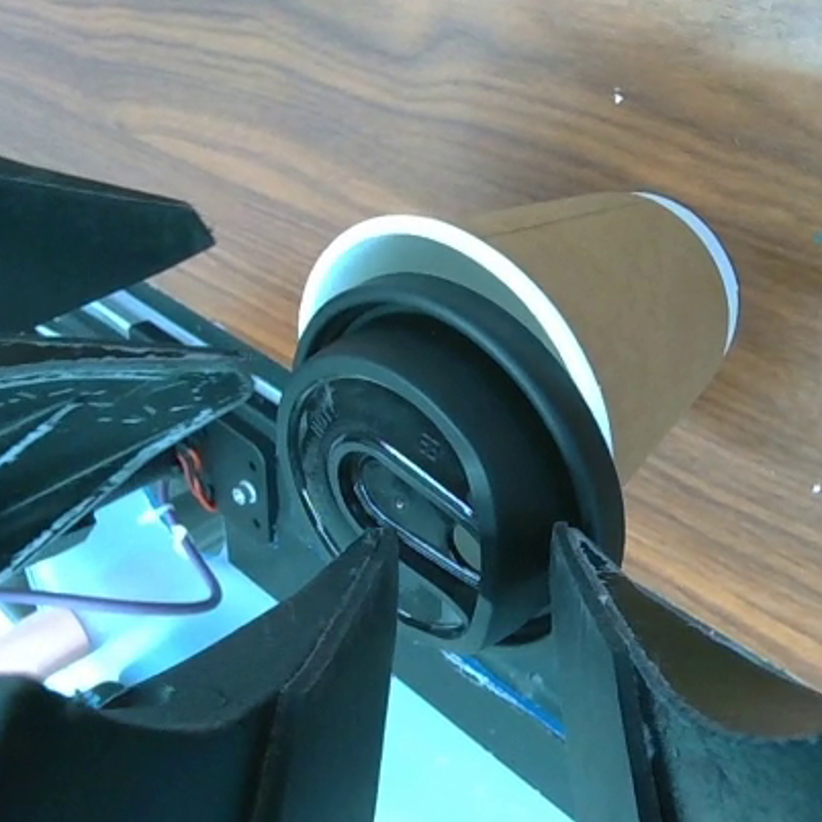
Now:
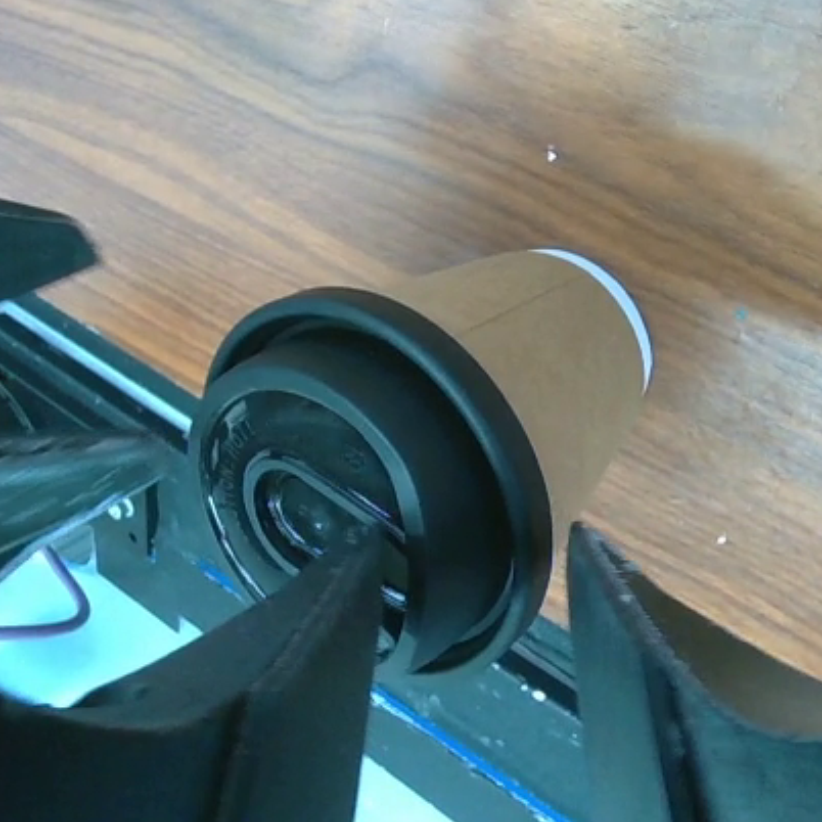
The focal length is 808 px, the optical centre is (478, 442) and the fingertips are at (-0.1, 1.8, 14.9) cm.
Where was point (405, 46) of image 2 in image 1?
[476, 10]
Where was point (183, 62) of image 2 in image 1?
[284, 59]
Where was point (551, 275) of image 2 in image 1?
[613, 199]
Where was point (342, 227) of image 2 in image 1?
[429, 198]
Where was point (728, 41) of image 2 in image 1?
out of view
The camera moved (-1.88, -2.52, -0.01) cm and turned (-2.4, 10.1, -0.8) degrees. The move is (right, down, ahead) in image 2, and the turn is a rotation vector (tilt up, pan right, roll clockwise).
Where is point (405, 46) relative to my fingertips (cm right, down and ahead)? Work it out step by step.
Same point in image 1: (476, 10)
Lens distortion: small
Corrected for the turn = (476, 10) rotated by (2.4, -10.1, 0.8) degrees = (337, -43)
Shift in y = -43 - 46 = -89 px
Pixels from centre = -43 - 442 = -485 px
Depth = (focal length * move down - pixels from centre * move ahead) / shift = (808 * (-2.52) - (-485) * (-0.01)) / (-89) = (-2036.16 - 4.85) / (-89) = -2041.01 / (-89) = 22.9 cm
Right of the camera = (x - centre x) * depth / focal length = (405 - 478) * 22.9 / 808 = -2.1 cm
Down from the camera = (y - centre y) * depth / focal length = (46 - 442) * 22.9 / 808 = -11.2 cm
From the fingertips = (right, down, depth) - fingertips = (-2.1, -11.2, 22.9) - (-0.1, 1.8, 14.9) = (-2.0, -13.0, 8.0) cm
Would the fingertips close on that exact spot? no
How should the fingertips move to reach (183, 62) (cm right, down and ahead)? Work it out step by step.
Same point in image 1: (284, 59)
Lens distortion: small
Corrected for the turn = (284, 59) rotated by (2.4, -10.1, 0.8) degrees = (125, -13)
Shift in y = -13 - 62 = -75 px
Pixels from centre = -13 - 442 = -455 px
Depth = (focal length * move down - pixels from centre * move ahead) / shift = (808 * (-2.52) - (-455) * (-0.01)) / (-75) = (-2036.16 - 4.55) / (-75) = -2040.71 / (-75) = 27.2 cm
Right of the camera ~ -10.1 cm
Down from the camera ~ -12.9 cm
From the fingertips = (right, down, depth) - fingertips = (-10.1, -12.9, 27.2) - (-0.1, 1.8, 14.9) = (-10.0, -14.7, 12.3) cm
Would the fingertips close on that exact spot? no
